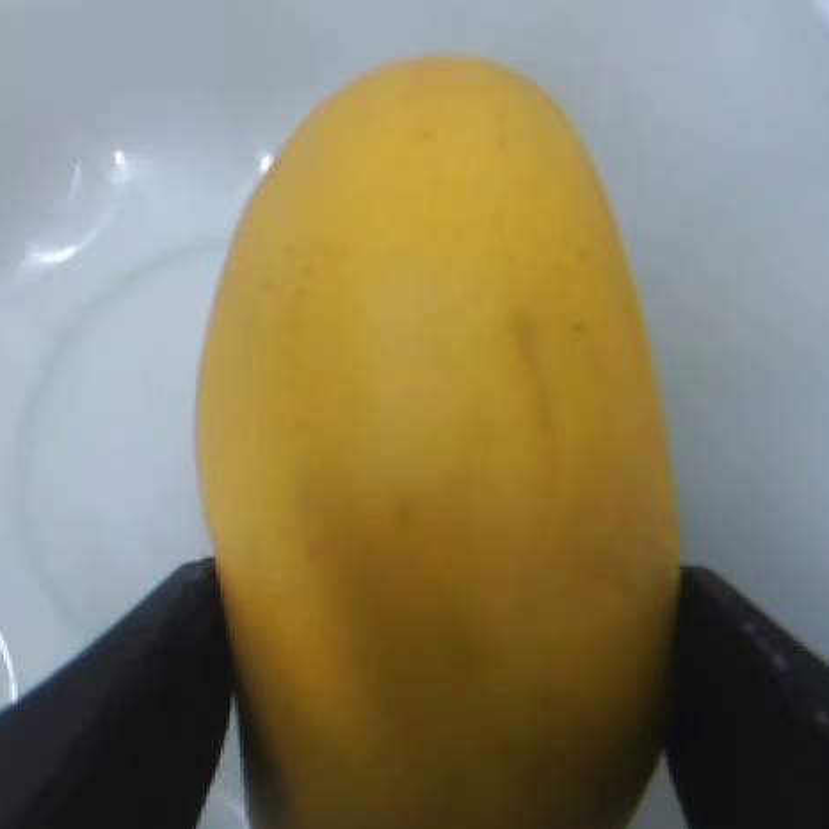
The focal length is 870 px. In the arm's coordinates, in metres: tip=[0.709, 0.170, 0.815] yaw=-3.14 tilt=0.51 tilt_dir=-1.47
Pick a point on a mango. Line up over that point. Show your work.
Mango: pixel (442, 410)
Where the gripper would land: (440, 626)
Error right in the picture ≈ 0.002 m
Error up in the picture ≈ 0.025 m
Picture right, in the arm's axes = (cos(yaw), sin(yaw)) = (cos(-3.14), sin(-3.14)) = (-1.000, -0.002)
Picture up, in the arm's axes = (-sin(yaw), cos(yaw)) = (0.002, -1.000)
Move = error right × picture right + error up × picture up = 0.002 × (-1.000, -0.002) + 0.025 × (0.002, -1.000) = (-0.002, -0.025) m
Goal = tip + move = (0.709, 0.170) + (-0.002, -0.025) = (0.707, 0.145) m
Distance to move = √((-0.002)² + (-0.025)²) = 0.025 m
Lined up before moving (within 0.02 m)? 0.025 ≥ 0.02, so no
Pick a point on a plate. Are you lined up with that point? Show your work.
Plate: pixel (52, 287)
Where the gripper would land: (440, 626)
Error right in the picture ≈ -0.079 m
Error up in the picture ≈ 0.059 m
Picture right, in the arm's axes = (cos(yaw), sin(yaw)) = (cos(-3.14), sin(-3.14)) = (-1.000, -0.002)
Picture up, in the arm's axes = (-sin(yaw), cos(yaw)) = (0.002, -1.000)
Move = error right × picture right + error up × picture up = -0.079 × (-1.000, -0.002) + 0.059 × (0.002, -1.000) = (0.079, -0.059) m
Goal = tip + move = (0.709, 0.170) + (0.079, -0.059) = (0.788, 0.111) m
Distance to move = √(0.079² + (-0.059)²) = 0.099 m
Lined up (within 0.02 m)? 0.099 ≥ 0.02, so no
